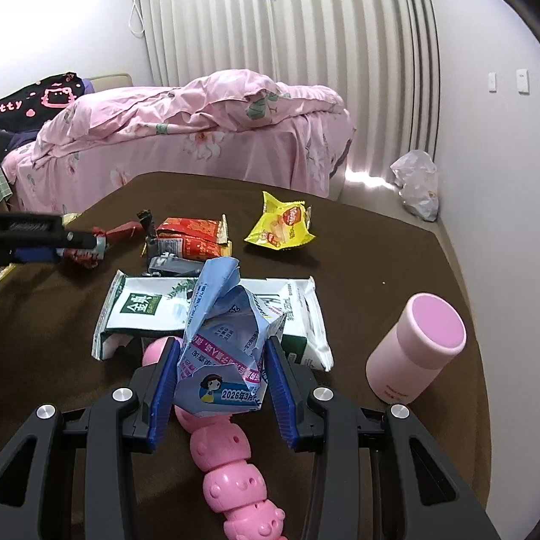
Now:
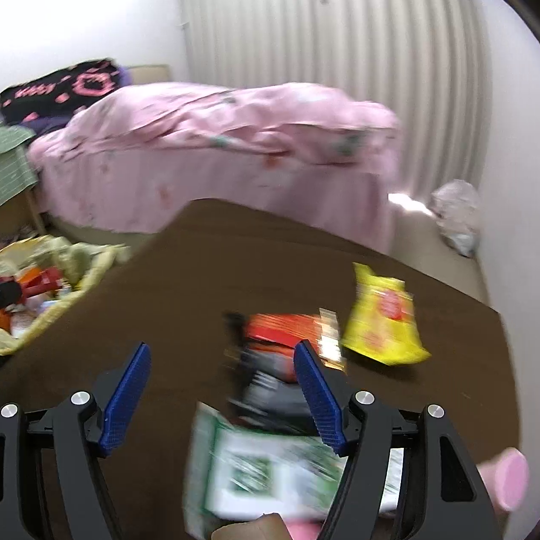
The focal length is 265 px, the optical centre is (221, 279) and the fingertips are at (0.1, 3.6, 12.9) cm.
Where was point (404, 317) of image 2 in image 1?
[301, 221]
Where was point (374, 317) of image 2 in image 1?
[276, 224]
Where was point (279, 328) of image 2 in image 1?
[183, 224]
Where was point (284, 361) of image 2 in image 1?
[182, 243]
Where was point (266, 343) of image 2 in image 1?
[170, 232]
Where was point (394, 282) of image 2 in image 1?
[300, 202]
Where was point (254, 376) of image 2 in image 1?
[159, 255]
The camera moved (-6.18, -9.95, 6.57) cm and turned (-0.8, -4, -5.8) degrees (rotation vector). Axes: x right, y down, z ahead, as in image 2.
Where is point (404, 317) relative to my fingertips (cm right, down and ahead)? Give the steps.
Same point in image 1: (301, 221)
Lens distortion: too large to triangulate
Depth ≈ 21.6 cm
Right of the camera ≈ 18.1 cm
Down from the camera ≈ 3.8 cm
From the fingertips = (right, down, depth) - fingertips = (18.1, 3.8, 21.6) - (0.1, 3.6, 12.9) = (18.0, 0.2, 8.7) cm
Would closing now pinch that exact spot? no
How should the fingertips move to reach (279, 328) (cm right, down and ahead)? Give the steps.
Same point in image 1: (183, 224)
Lens distortion: small
Corrected for the turn = (183, 224) rotated by (0.8, 4, 5.8) degrees = (208, 218)
Disparity in y = 218 - 328 = -110 px
Pixels from centre = 218 - 279 = -61 px
Depth = (focal length · move down - pixels from centre · move ahead) / disparity = (265 · (-9.95) - (-61) · 6.57) / (-110) = (-2636.75 - (-400.77)) / (-110) = -2235.98 / (-110) = 20.3 cm
Right of the camera = (x - centre x) · depth / focal length = (279 - 221) · 20.3 / 265 = 4.4 cm
Down from the camera = (y - centre y) · depth / focal length = (328 - 279) · 20.3 / 265 = 3.8 cm
From the fingertips = (right, down, depth) - fingertips = (4.4, 3.8, 20.3) - (0.1, 3.6, 12.9) = (4.3, 0.2, 7.4) cm
Would closing now pinch that exact spot? no
